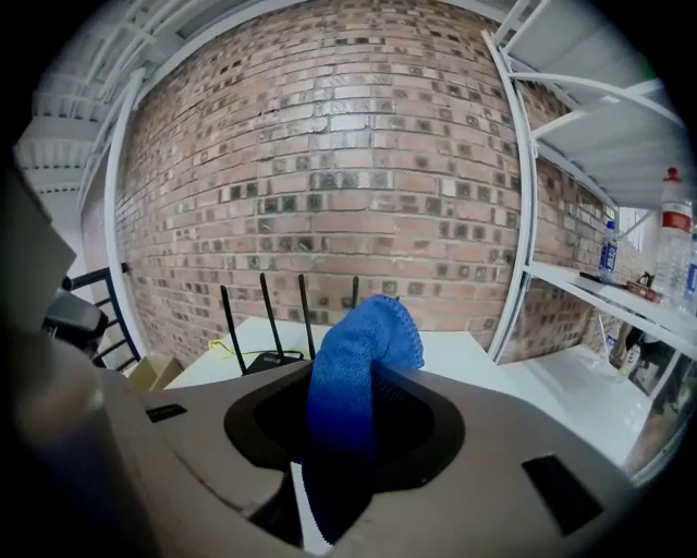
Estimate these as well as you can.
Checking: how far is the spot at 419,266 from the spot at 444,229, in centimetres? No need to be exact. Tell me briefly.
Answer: Looks like 14 cm.
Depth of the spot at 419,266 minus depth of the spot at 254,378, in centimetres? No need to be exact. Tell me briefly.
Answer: By about 41 cm.
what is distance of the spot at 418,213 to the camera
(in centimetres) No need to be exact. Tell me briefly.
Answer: 44 cm.
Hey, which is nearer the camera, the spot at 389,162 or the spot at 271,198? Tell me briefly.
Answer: That would be the spot at 389,162.
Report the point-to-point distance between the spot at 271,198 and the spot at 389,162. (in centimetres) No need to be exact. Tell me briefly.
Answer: About 38 cm apart.
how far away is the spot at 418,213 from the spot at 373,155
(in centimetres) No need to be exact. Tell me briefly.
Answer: Approximately 22 cm.
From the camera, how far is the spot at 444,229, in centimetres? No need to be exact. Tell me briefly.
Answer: I'd estimate 44 cm.
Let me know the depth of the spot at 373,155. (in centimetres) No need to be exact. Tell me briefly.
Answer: It's 41 cm away.
